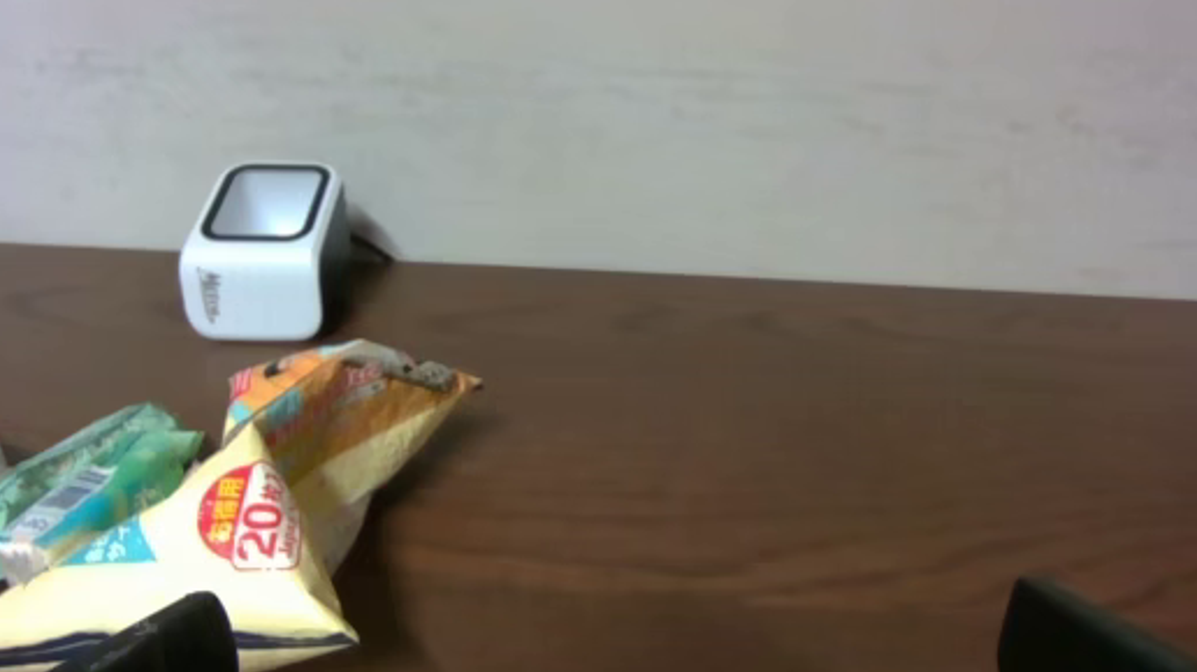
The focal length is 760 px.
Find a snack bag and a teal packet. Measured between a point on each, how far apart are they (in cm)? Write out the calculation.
Snack bag: at (216, 541), depth ≈ 22.9 cm
Teal packet: at (103, 494), depth ≈ 28.7 cm
Offset in the image plane ≈ 7.4 cm
Depth offset = 28.7 - 22.9 = 5.8 cm
Total distance = √(offset in the image plane² + depth offset²) = √(7.4² + 5.8²) = 9.4 cm
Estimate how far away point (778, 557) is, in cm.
33.8
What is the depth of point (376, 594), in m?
0.312
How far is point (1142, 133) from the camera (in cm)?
53.8
